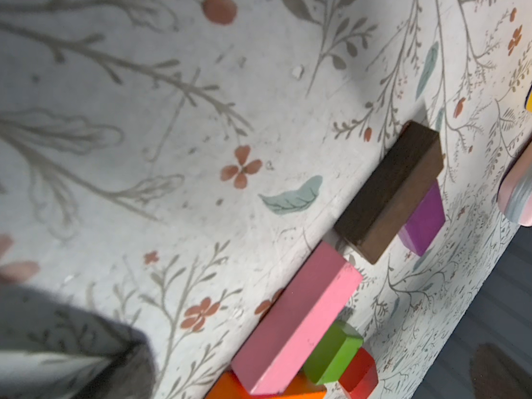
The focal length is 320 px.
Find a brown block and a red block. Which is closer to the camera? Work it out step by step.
Brown block: at (394, 191), depth ≈ 13.8 cm
Red block: at (358, 381), depth ≈ 23.4 cm
Depths: 13.8 < 23.4
Closer to the camera: brown block
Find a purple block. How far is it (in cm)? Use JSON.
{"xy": [422, 227], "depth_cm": 18.5}
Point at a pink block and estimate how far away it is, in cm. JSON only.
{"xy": [275, 351], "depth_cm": 12.7}
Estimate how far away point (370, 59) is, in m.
0.111
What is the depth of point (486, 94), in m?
0.204
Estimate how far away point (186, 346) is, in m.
0.109
